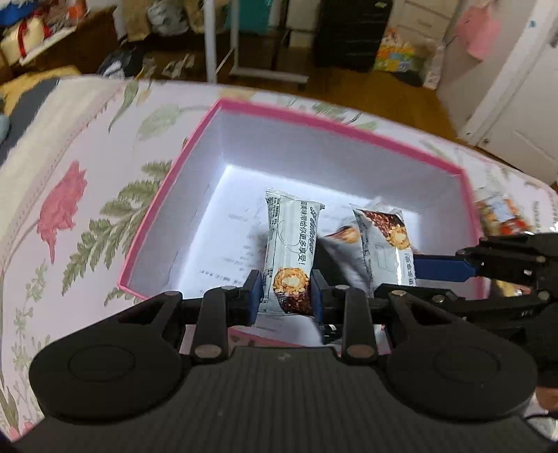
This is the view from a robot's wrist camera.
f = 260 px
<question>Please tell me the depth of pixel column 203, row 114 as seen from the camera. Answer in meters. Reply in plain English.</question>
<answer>Its depth is about 0.399 meters.</answer>
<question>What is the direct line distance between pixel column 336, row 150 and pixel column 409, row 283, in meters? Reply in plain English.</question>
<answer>~0.167 meters</answer>
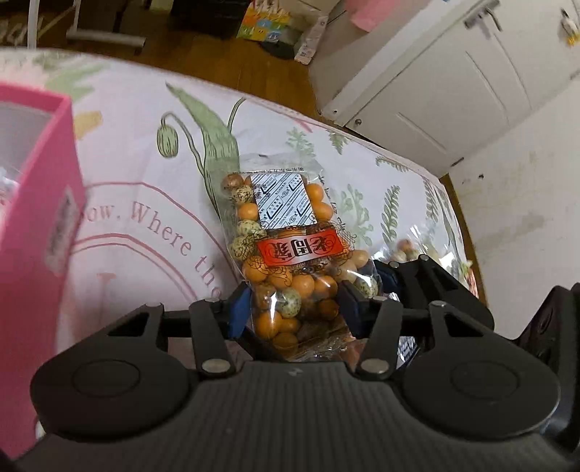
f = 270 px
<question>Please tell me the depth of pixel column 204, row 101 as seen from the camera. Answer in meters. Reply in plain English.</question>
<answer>Its depth is about 0.286 meters.</answer>
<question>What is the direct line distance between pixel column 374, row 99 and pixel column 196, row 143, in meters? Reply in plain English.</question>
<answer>~1.130 meters</answer>
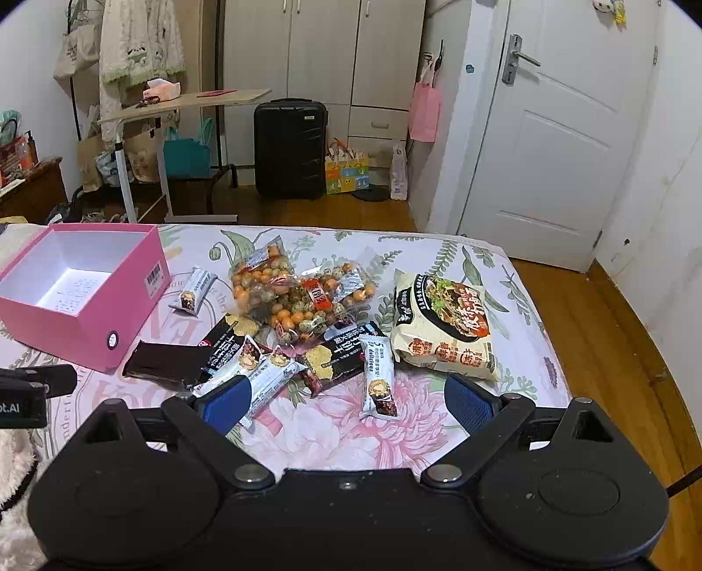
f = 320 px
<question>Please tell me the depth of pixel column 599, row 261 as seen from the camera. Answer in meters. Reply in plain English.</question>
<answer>Its depth is about 1.388 meters.</answer>
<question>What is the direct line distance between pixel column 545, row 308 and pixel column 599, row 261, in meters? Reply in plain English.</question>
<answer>~0.572 meters</answer>
